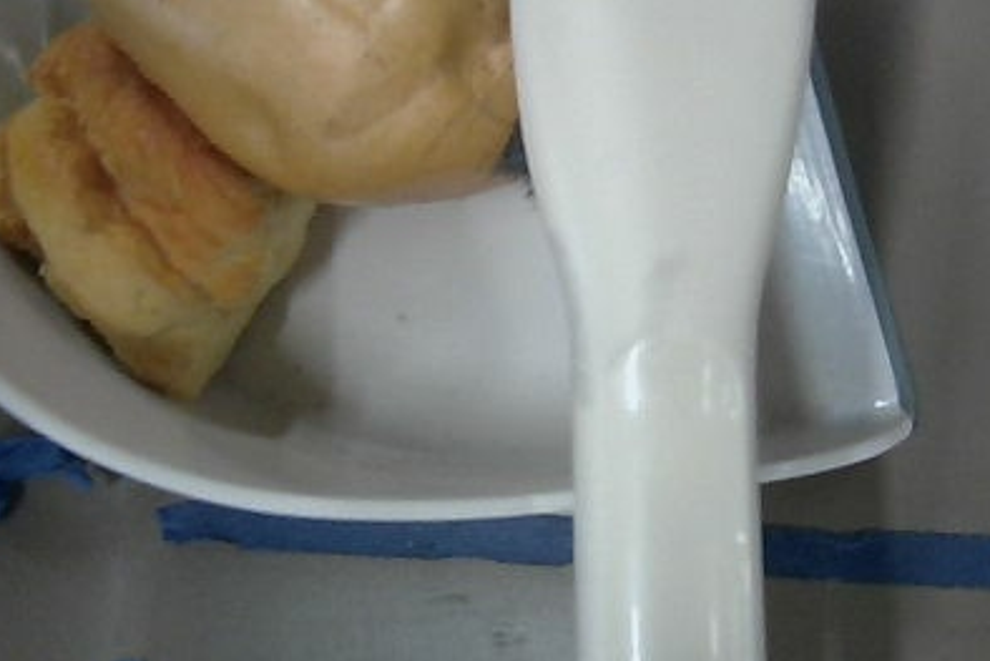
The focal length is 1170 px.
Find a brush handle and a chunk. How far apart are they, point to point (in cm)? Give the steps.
Brush handle: pixel (662, 260), depth ≈ 14.5 cm
Chunk: pixel (134, 222), depth ≈ 21.0 cm
Difference in the image plane ≈ 9.1 cm
Depth difference = 21.0 − 14.5 = 6.5 cm
Straight-line distance = √(difference in the image plane² + depth difference²) = √(9.1² + 6.5²) = 11.2 cm
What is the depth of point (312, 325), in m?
0.244
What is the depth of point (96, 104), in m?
0.212
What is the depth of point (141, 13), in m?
0.199
